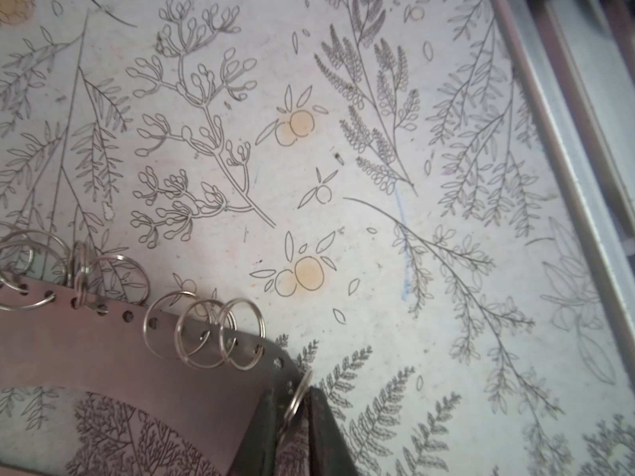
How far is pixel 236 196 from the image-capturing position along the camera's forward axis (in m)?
0.11

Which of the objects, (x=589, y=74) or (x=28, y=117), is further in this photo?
(x=589, y=74)

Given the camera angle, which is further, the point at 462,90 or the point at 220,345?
the point at 462,90

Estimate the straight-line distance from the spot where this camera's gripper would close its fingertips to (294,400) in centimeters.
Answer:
0.7

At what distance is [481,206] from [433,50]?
65 millimetres

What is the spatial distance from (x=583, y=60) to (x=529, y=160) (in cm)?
4.8

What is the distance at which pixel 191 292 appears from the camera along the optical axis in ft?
0.33

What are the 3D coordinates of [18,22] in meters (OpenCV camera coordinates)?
(-0.128, -0.086, 0.107)

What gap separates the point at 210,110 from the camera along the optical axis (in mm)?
110

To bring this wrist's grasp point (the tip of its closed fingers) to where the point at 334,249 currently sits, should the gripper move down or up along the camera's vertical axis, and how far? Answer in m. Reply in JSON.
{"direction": "up", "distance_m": 0.050}

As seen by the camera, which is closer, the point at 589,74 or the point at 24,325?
the point at 24,325

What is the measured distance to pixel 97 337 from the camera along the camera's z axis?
93 millimetres

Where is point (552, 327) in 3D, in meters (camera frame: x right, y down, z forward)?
(0.092, 0.033, 0.112)

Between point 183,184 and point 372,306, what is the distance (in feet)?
0.29

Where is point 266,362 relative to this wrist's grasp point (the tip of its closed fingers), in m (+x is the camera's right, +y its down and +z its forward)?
(-0.011, -0.010, 0.007)

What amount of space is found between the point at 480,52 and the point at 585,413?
14.2cm

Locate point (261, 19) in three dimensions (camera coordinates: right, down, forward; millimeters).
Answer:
(-25, -87, 116)

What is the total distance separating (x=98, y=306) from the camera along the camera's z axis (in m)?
0.10

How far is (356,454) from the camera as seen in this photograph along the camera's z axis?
99mm

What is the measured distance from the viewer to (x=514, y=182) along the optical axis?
11.8 centimetres

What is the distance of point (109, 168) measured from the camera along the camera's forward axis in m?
0.10

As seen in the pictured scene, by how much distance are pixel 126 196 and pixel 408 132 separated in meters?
0.12

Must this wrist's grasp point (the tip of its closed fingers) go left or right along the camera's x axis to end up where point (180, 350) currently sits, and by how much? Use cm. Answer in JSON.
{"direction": "left", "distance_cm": 4.3}

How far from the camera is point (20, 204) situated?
98 mm

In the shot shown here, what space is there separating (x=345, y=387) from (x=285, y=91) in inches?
4.51
